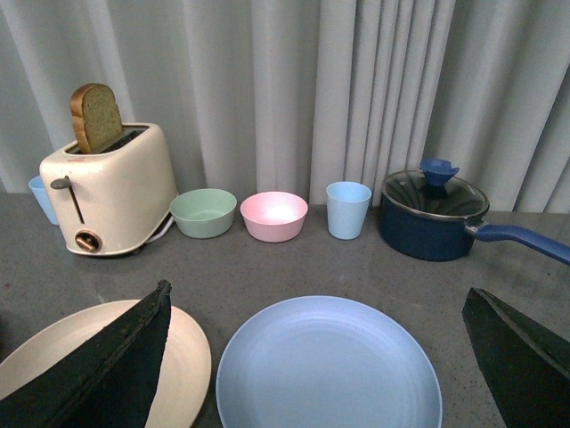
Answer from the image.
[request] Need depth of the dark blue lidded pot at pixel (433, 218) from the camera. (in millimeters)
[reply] approx. 523 millimeters
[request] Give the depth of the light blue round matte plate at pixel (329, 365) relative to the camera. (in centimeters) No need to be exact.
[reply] approx. 40 centimeters
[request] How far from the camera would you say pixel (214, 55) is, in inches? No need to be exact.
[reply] approx. 23 inches
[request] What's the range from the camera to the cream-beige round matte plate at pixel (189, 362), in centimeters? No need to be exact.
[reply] approx. 39 centimeters
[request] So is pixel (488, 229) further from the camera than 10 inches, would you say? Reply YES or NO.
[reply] YES
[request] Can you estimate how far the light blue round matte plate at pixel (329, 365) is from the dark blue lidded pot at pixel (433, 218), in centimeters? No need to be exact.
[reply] approx. 27 centimeters
